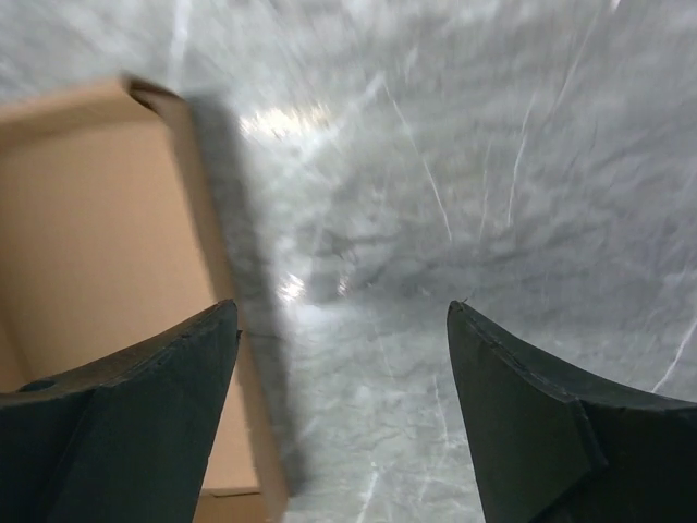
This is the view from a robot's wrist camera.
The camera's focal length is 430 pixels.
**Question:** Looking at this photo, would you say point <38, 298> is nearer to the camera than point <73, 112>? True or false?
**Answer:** false

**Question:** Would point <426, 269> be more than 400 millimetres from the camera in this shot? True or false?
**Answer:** false

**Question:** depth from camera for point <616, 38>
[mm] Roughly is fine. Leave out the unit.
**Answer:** 147

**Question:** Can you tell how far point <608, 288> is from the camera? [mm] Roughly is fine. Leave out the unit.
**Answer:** 169

